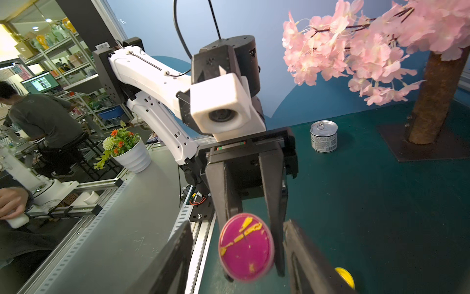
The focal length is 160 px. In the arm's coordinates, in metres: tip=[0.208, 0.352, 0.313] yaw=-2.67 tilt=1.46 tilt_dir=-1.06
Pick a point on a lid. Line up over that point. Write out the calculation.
Lid: at (245, 247)
Where the gripper would land: (238, 235)
Offset right in the image ≈ 0.004 m
Offset up in the image ≈ -0.004 m
Image right, in the arm's axes = (cos(yaw), sin(yaw)) = (cos(-2.67), sin(-2.67)) = (-0.891, -0.454)
Image up, in the arm's axes = (-sin(yaw), cos(yaw)) = (0.454, -0.891)
Move = offset right × image right + offset up × image up = 0.004 × (-0.891, -0.454) + (-0.004) × (0.454, -0.891) = (-0.005, 0.002) m
Target = tip + move = (0.208, 0.352) + (-0.005, 0.002) = (0.203, 0.354) m
Distance to move = √((-0.005)² + 0.002²) = 0.005 m
Lined up before the move (within 0.02 m)? 0.005 < 0.02, so yes
